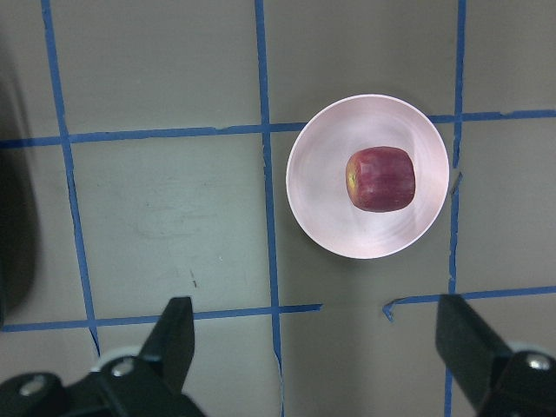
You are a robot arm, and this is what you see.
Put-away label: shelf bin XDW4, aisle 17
How far back from the lens is the spot at pixel (382, 16)? Round it. Don't use digits. nineteen inches
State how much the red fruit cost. I can't tell the fruit's price from a photo.
closest to cam between the spot at pixel (493, 203) and the apple at (381, 179)? the apple at (381, 179)
How much more distant from the viewpoint is the spot at pixel (271, 334) than the spot at pixel (155, 64)? Round it. Don't use digits. three inches
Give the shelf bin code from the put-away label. XDW4
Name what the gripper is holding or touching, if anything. Nothing
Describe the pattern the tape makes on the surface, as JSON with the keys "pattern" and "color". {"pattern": "grid", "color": "blue"}
